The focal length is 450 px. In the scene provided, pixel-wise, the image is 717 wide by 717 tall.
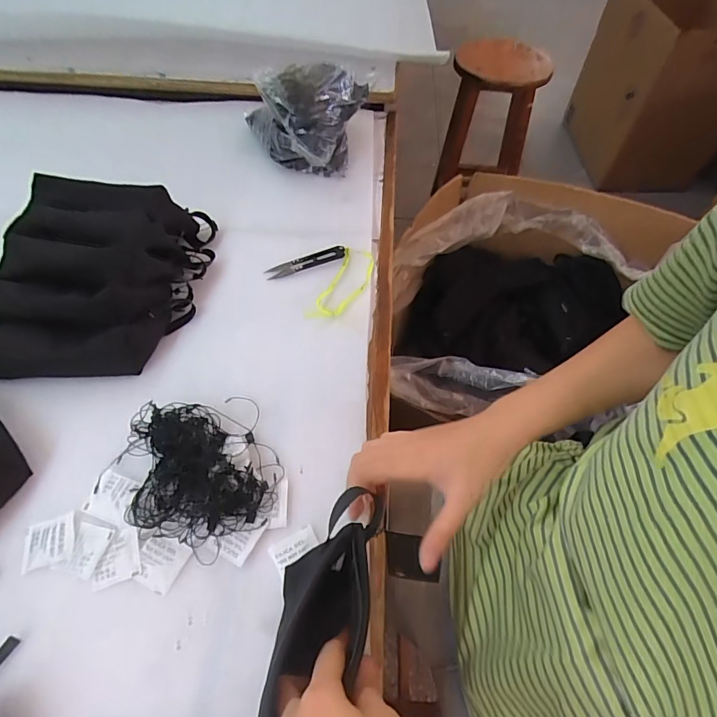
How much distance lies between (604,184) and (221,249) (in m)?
2.036

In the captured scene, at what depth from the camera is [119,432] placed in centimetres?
43.9

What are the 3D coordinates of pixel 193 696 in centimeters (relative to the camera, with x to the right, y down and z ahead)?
(-11.8, 24.4, 32.3)

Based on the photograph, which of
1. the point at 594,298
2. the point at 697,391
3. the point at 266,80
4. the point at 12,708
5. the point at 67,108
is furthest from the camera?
the point at 594,298

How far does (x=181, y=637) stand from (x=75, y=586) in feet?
0.318

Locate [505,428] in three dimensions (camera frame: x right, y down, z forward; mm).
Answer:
(121, 57, 364)

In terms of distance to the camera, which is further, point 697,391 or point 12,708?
point 12,708

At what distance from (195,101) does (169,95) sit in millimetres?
41

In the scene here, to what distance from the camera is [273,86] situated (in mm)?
593

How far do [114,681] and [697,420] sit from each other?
0.418m

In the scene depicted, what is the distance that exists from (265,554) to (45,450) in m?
0.238

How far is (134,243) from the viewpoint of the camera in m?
0.471

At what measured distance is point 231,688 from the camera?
32.7cm

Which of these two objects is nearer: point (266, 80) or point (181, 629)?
point (181, 629)

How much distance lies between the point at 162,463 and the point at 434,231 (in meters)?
0.644

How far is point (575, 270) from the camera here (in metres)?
1.033

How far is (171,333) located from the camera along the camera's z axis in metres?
0.501

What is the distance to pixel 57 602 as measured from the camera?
354 mm

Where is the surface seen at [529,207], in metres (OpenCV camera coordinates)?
(0.381, -0.336, 0.984)

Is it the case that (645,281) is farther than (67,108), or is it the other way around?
(67,108)

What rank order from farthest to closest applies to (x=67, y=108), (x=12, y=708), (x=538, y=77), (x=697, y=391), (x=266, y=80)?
(x=538, y=77) > (x=67, y=108) > (x=266, y=80) > (x=12, y=708) > (x=697, y=391)

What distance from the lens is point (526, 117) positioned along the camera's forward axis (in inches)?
55.87

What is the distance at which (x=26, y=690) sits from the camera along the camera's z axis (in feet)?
1.058
